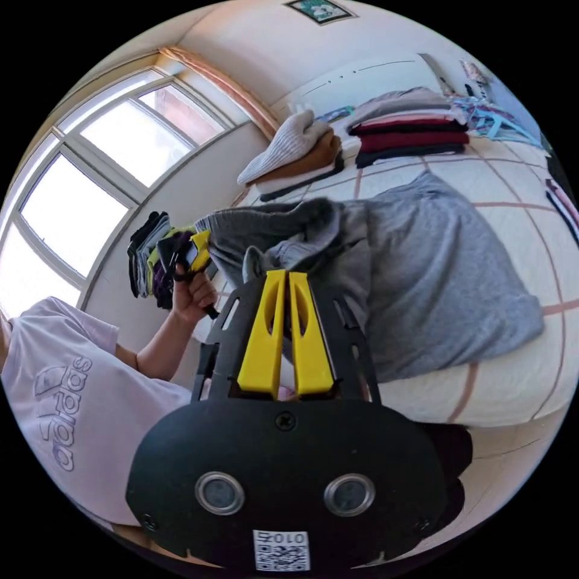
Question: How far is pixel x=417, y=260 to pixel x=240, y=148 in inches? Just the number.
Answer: 65.3

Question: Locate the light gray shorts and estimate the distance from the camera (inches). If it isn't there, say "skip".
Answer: x=434, y=271, 6.2 in

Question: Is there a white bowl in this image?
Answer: No

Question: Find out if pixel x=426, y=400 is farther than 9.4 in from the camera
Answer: No

